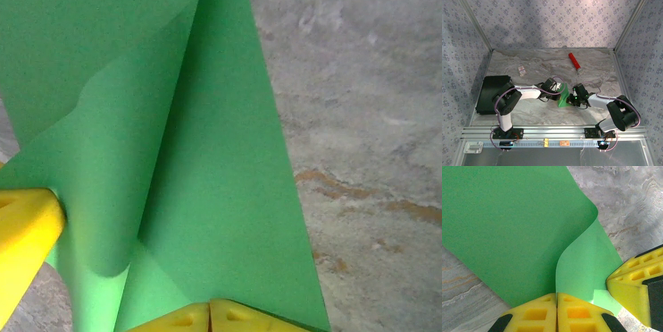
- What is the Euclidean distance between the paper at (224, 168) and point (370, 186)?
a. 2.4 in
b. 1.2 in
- b
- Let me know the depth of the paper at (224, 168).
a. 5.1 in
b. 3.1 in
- b
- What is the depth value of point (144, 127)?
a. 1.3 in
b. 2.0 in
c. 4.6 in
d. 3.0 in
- d
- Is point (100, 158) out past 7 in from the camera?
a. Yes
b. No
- b
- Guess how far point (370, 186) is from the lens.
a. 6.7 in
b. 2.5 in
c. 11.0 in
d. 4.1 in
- b
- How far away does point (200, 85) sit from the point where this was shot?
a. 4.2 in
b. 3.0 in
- b
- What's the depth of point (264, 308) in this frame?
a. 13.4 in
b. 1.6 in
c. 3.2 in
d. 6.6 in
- c
